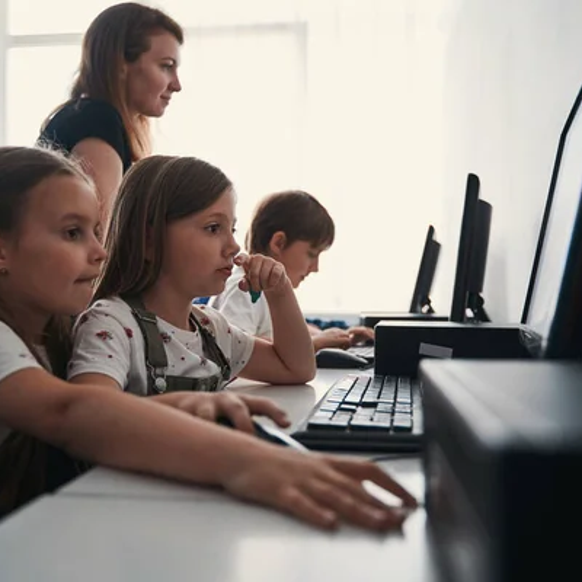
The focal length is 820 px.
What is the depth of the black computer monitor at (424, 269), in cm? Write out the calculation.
Edge pixels: (431, 225), (421, 314)
True span ≈ 27.7 cm
Apparent span = √((431 - 421)² + (314 - 225)²) = 90 px
Distance from the camera = focal length · true span / apparent span = 820 · 27.7 / 90 = 252.4 cm
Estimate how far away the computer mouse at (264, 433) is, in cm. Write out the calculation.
Edge pixels: (217, 419), (309, 450)
True span ≈ 8.4 cm
Apparent span = √((309 - 217)² + (450 - 419)²) = 97 px
Distance from the camera = focal length · true span / apparent span = 820 · 8.4 / 97 = 71.0 cm
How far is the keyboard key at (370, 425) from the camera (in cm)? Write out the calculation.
Edge pixels: (349, 423), (390, 425)
True span ≈ 3.9 cm
Apparent span = √((390 - 349)² + (425 - 423)²) = 41 px
Distance from the camera = focal length · true span / apparent span = 820 · 3.9 / 41 = 78.0 cm
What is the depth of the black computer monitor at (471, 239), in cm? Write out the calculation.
Edge pixels: (472, 172), (465, 320)
True span ≈ 26.1 cm
Apparent span = √((472 - 465)² + (320 - 172)²) = 148 px
Distance from the camera = focal length · true span / apparent span = 820 · 26.1 / 148 = 144.6 cm
